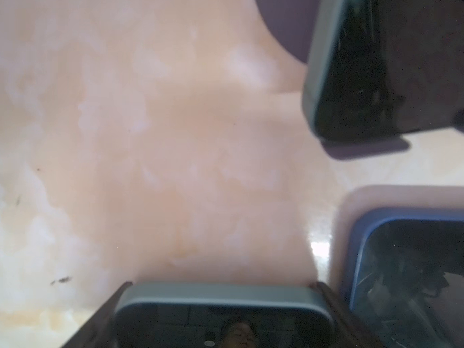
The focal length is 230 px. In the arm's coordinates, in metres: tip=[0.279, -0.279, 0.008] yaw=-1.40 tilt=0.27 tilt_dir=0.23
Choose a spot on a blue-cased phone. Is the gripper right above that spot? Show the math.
Blue-cased phone: pixel (452, 279)
Spot straight below the gripper: (219, 292)
Gap right in the image ≈ 0.084 m
Gap up in the image ≈ 0.015 m
Image right, in the arm's axes = (cos(yaw), sin(yaw)) = (cos(-1.40), sin(-1.40)) = (0.170, -0.985)
Image up, in the arm's axes = (-sin(yaw), cos(yaw)) = (0.985, 0.170)
Move = gap right * image right + gap up * image up = 0.084 * (0.170, -0.985) + 0.015 * (0.985, 0.170) = (0.029, -0.080) m
New position = tip + move = (0.279, -0.279) + (0.029, -0.080) = (0.308, -0.359) m
Distance to move = sqrt(0.029^2 + (-0.080)^2) = 0.085 m
Lined up (within 0.02 m)? 0.085 >= 0.02, so no
